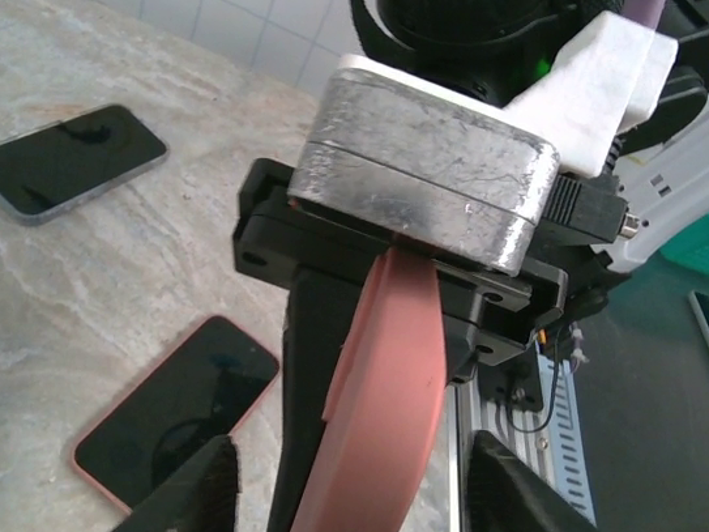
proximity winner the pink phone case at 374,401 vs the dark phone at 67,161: The pink phone case.
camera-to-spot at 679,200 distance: 0.38 m.
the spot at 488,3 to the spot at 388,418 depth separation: 0.09 m.
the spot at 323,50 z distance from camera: 0.66 m.
